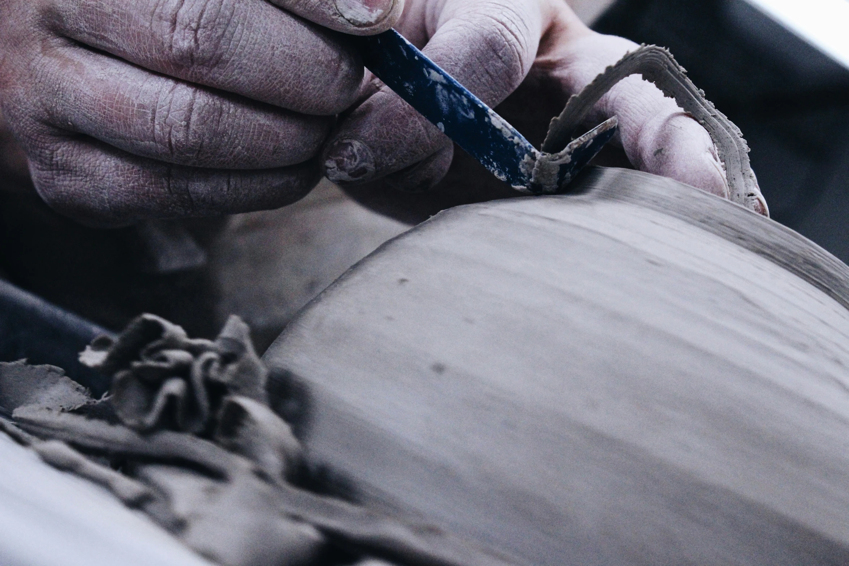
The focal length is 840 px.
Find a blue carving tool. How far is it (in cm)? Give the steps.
Position in the image: (479, 119)
Opposite edges: (354, 40), (573, 175)
Apparent span = √((573 − 354)² + (175 − 40)²) = 257 px
Real span ≈ 6.2 cm
Depth = focal length × real span ÷ apparent span = 840 × 6.2 ÷ 257 = 20.3 cm
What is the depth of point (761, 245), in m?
0.184
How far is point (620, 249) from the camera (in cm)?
16.8
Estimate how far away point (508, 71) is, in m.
0.247
